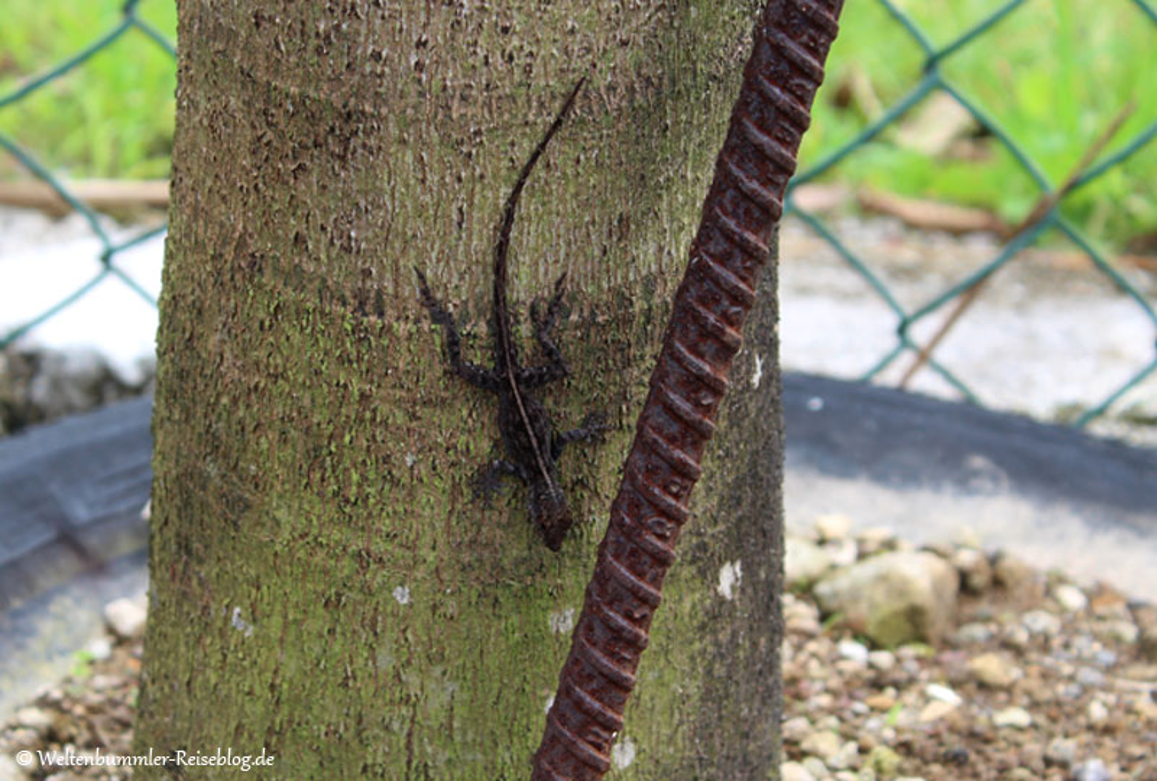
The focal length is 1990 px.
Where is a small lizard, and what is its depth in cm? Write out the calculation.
Pixel: (518, 382)
Opposite edges: (548, 547), (574, 87)
Span in pixels = √((574 - 548)² + (547 - 87)²) = 461 px
True span ≈ 15.0 cm
Depth = focal length × true span / span in pixels = 1990 × 15.0 / 461 = 64.8 cm
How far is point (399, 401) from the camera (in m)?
0.656
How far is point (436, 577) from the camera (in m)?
0.672
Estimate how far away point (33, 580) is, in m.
0.935
